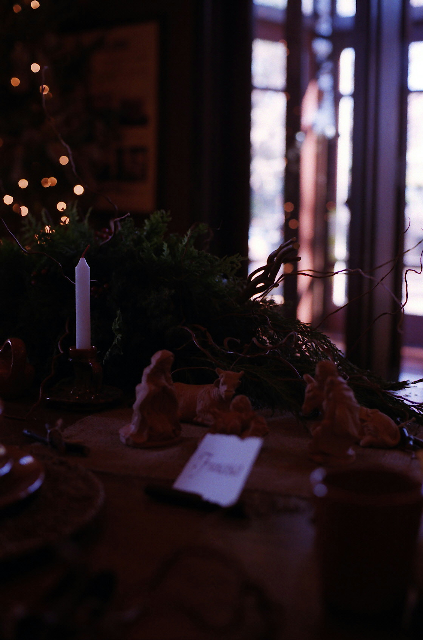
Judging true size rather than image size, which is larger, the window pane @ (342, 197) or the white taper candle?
The window pane
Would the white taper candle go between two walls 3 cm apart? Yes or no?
Yes
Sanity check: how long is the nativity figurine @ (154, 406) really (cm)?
12 cm
